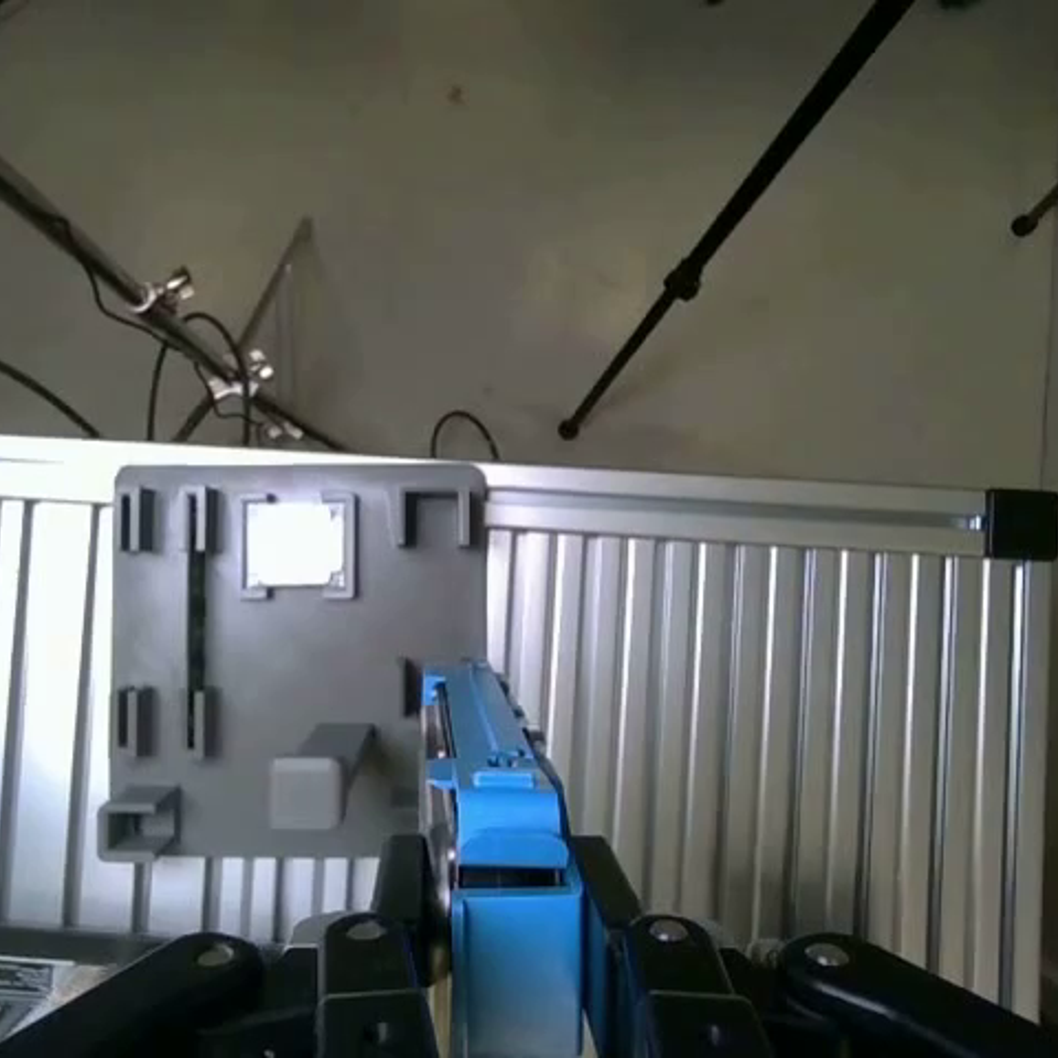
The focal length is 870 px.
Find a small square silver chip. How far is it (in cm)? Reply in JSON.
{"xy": [298, 545], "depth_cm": 46.8}
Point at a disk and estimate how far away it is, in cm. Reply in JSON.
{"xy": [501, 818], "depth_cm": 12.1}
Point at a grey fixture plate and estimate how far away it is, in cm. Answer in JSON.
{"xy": [305, 664], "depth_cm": 47.9}
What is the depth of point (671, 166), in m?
1.36
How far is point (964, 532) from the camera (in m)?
0.48
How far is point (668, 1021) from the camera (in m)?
0.08
